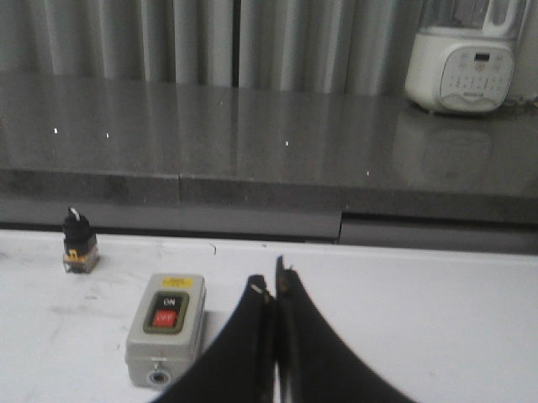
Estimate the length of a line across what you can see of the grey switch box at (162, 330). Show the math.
Real size ≈ 6.2 cm
Edges: (131, 327), (200, 334)
Apparent size = √((200 − 131)² + (334 − 327)²) = 69 px
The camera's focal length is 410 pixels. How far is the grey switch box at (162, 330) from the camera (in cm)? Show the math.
Distance = focal length × real size / apparent size = 410 × 6.2 / 69 = 36.8 cm
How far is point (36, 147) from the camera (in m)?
0.61
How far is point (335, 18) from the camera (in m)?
1.06
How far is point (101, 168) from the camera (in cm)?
55.8
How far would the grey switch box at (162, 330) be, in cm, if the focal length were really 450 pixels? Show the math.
Distance = focal length × real size / apparent size = 450 × 6.2 / 69 = 40.4 cm
